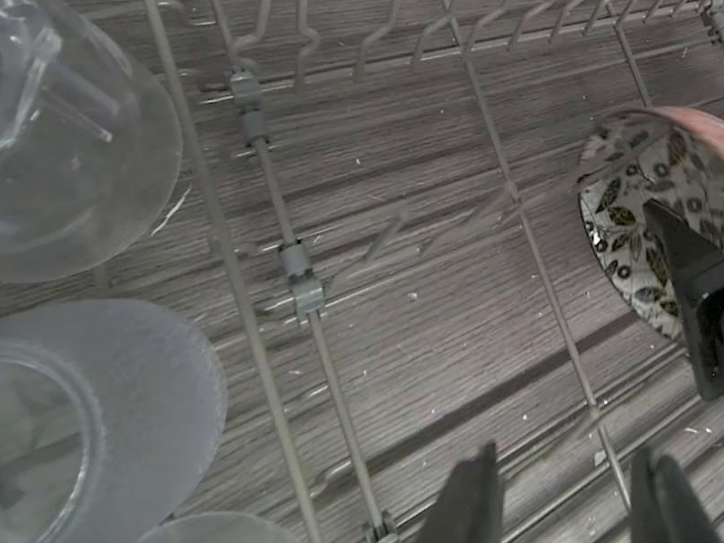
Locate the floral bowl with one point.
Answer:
[658, 203]

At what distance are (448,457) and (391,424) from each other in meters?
0.032

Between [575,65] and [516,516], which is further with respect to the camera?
[575,65]

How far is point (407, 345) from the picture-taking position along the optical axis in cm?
31.3

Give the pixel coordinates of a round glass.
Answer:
(19, 447)

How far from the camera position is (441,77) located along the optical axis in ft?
1.116

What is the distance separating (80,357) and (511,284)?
8.12 inches

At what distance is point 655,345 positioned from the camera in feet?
1.112

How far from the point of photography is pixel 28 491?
0.175m

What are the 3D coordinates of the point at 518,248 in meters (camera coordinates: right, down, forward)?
(0.087, -0.011, 0.333)

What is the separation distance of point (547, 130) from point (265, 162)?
16.1 cm

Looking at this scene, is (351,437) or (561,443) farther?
(561,443)

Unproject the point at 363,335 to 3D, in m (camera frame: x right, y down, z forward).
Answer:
(0.004, 0.027, 0.311)

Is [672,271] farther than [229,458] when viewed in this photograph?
No

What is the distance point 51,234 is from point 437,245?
16.6cm

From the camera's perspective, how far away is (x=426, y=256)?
12.68 inches

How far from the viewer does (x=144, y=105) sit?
0.231 m

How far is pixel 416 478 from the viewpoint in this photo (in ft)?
1.001

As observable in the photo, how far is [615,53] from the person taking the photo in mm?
372
